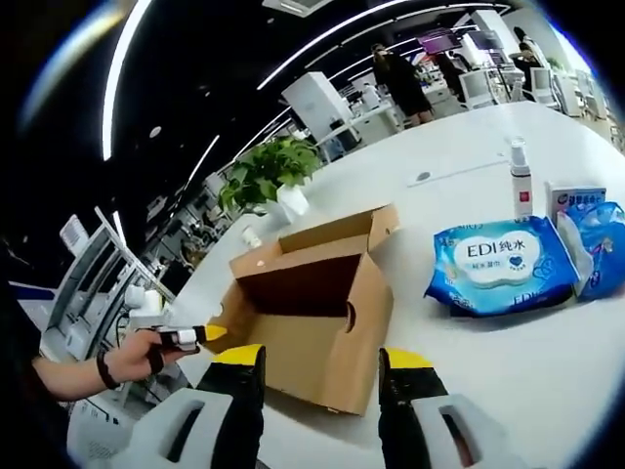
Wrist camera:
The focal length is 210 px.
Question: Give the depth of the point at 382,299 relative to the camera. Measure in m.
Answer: 0.223 meters.

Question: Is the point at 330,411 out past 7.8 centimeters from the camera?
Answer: Yes.

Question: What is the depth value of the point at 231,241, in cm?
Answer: 118.8 centimeters.

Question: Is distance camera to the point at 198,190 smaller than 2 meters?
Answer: No.

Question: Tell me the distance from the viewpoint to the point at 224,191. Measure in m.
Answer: 0.621 meters.

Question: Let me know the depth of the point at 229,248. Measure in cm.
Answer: 110.5 centimeters.

